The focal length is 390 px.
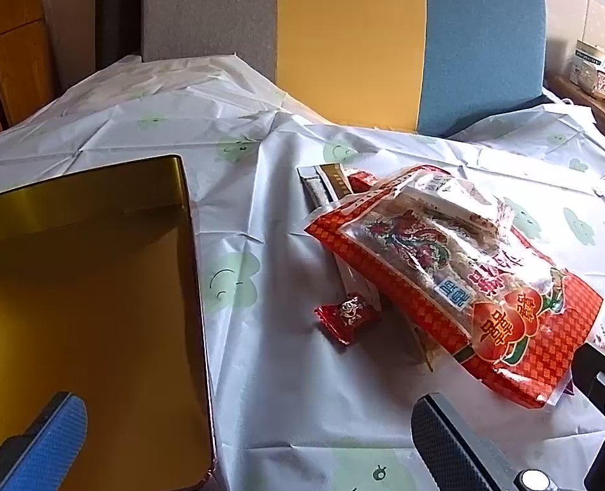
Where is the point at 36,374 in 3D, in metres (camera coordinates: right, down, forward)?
(-0.172, 0.082, 0.202)

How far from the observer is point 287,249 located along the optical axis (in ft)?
0.98

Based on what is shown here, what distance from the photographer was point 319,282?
0.898 feet

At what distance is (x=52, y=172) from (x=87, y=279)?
0.23m

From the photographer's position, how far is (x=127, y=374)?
8.28 inches

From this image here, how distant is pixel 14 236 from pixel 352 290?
1.028ft

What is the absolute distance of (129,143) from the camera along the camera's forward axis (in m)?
0.45

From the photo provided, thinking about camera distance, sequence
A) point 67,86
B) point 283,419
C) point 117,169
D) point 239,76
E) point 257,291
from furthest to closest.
point 67,86, point 239,76, point 117,169, point 257,291, point 283,419

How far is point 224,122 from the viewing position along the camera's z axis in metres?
0.49

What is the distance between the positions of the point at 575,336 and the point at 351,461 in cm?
16.0

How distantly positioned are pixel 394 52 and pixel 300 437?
94.6 cm

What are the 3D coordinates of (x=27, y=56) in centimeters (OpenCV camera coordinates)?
(-89.7, -67.9, 97.9)

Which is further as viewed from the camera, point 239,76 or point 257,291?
point 239,76

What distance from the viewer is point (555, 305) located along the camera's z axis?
21.6cm

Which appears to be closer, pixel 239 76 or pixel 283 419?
pixel 283 419

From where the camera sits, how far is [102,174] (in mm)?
305

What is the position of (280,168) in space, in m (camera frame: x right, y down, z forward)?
(-0.020, -0.075, 0.377)

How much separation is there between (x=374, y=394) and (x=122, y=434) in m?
0.14

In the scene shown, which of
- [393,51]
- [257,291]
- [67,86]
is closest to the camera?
[257,291]

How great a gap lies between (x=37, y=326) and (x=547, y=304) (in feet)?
1.15

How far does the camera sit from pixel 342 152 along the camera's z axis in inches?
16.89

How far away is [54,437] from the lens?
0.08 metres
